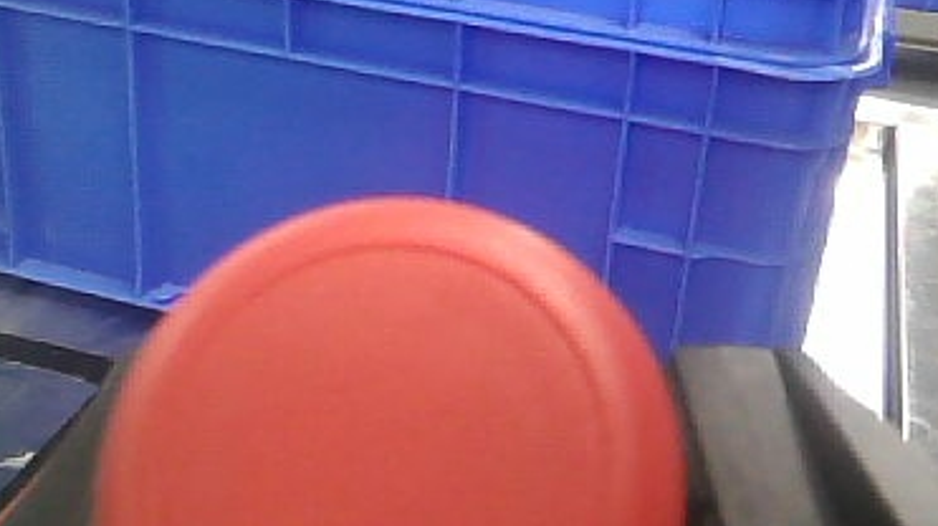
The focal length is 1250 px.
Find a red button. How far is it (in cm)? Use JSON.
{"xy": [390, 514], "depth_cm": 7.9}
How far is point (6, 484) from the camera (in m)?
0.450
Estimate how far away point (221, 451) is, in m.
0.081
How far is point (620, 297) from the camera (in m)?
0.476
